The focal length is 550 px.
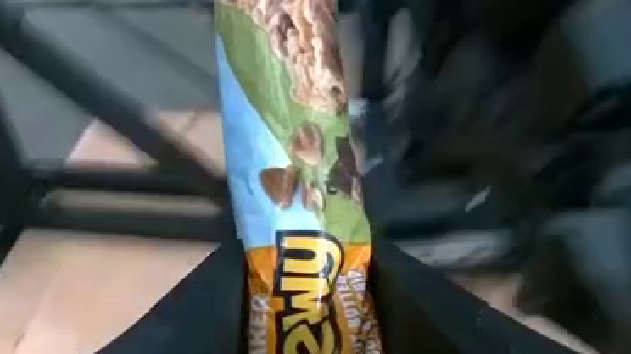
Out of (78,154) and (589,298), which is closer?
(589,298)

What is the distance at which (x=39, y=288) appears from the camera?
42.9cm

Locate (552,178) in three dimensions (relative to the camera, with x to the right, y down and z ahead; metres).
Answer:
(0.089, 0.000, 0.222)

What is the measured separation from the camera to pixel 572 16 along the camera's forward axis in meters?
0.202

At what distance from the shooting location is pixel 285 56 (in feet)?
0.319

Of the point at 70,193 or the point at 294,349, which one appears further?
the point at 70,193

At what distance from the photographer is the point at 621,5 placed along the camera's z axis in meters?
0.196

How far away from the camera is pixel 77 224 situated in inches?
18.80

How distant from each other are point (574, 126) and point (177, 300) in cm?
18.2

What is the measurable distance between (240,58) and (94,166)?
0.472m

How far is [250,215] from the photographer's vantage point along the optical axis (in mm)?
93

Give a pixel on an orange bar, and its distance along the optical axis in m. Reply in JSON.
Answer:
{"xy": [295, 200], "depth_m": 0.093}

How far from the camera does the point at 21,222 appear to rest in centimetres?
47.0

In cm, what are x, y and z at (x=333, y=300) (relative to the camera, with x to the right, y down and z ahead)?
(0.2, 2.0, 9.0)

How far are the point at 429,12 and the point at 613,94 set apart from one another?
133mm

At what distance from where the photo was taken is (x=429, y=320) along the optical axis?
0.073 metres

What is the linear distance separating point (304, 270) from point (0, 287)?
43.5 cm
